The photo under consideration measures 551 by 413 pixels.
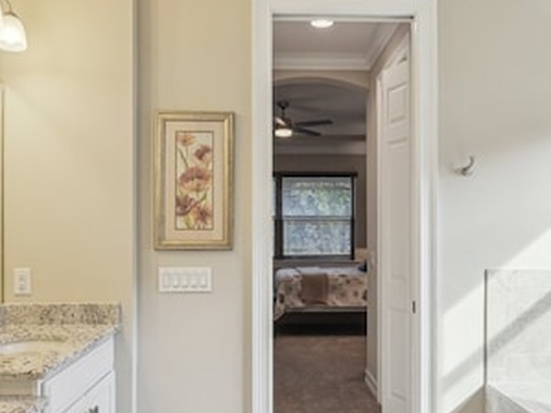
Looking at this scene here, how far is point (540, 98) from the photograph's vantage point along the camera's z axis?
265 centimetres

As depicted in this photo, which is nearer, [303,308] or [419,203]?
[419,203]

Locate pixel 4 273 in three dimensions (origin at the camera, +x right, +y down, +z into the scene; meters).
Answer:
(-1.28, 0.32, 2.46)

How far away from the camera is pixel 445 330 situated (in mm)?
2559

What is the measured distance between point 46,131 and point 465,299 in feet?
7.29

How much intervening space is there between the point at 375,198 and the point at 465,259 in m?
1.65

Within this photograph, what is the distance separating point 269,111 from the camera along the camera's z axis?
2.63 metres

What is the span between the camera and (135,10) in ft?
8.60

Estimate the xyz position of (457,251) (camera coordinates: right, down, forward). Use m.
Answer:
(0.93, 0.23, 2.58)

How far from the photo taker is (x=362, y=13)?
2.64 meters

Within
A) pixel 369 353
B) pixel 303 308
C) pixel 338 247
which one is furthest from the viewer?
pixel 338 247

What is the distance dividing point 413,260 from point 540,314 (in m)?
0.69

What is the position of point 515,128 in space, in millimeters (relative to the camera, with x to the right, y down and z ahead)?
(1237, -397, 2634)

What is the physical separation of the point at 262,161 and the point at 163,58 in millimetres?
715

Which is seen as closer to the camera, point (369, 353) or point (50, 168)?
point (50, 168)

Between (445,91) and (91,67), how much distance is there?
1.75 meters

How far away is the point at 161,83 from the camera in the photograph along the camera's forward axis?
2.62 metres

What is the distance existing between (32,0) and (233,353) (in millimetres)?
1968

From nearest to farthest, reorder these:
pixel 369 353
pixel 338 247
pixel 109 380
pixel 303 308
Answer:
pixel 109 380 < pixel 369 353 < pixel 303 308 < pixel 338 247

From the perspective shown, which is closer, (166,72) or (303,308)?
(166,72)

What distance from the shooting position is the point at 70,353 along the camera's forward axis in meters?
1.96

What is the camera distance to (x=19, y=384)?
1.69m

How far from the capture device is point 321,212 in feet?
29.6
